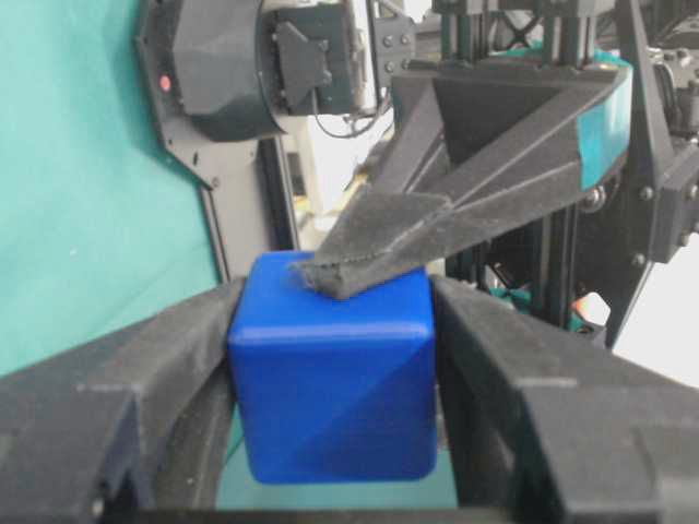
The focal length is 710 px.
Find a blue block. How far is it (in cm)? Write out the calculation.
Location: (331, 377)
Edges: (231, 370), (435, 365)
Size in pixels = sqrt((435 - 231)**2 + (370 - 365)**2) = 204 px
True size ~ 3.7 cm
Distance from the camera = focal length * true size / size in pixels = 710 * 3.7 / 204 = 12.9 cm
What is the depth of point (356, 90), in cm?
54.3
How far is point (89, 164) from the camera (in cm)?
48.0
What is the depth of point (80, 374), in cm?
9.2
